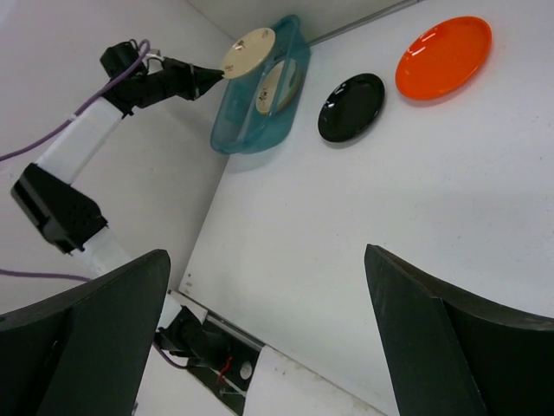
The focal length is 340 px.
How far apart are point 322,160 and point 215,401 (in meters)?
0.503

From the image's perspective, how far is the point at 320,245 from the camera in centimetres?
59.7

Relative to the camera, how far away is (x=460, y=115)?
0.496 metres

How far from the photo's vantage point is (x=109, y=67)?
0.645 m

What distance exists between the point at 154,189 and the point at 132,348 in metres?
0.813

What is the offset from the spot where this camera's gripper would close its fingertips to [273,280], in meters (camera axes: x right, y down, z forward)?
(-0.005, 0.113, 0.500)

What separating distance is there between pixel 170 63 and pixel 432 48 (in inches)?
19.99

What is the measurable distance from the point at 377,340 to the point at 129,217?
644mm

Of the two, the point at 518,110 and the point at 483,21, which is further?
the point at 483,21

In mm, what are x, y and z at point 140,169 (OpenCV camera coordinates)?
(-343, -102, 848)

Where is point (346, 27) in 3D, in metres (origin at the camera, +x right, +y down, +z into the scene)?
(0.159, -0.428, 0.794)

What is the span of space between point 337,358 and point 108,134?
51.5 centimetres

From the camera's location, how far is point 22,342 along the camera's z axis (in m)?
0.065

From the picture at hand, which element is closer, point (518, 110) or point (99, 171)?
point (518, 110)

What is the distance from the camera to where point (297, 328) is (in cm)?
56.7

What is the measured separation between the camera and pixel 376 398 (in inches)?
17.07

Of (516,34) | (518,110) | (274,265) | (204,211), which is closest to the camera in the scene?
(518,110)

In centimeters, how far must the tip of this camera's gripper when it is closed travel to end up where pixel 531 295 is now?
35.2

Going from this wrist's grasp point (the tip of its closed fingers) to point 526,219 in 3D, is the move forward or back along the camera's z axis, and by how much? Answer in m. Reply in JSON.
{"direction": "forward", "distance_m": 0.239}

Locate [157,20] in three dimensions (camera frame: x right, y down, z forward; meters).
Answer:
(-0.308, -0.485, 0.864)

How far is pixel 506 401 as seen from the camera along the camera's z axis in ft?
0.200

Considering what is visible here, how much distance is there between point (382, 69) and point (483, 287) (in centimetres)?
44.2

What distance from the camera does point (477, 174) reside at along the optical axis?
447 millimetres

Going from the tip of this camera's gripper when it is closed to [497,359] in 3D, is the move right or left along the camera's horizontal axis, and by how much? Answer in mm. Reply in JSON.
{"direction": "right", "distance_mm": 43}

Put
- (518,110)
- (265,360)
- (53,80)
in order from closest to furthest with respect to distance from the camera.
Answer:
(518,110)
(265,360)
(53,80)

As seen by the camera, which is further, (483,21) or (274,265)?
(274,265)

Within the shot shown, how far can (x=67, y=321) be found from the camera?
78 mm
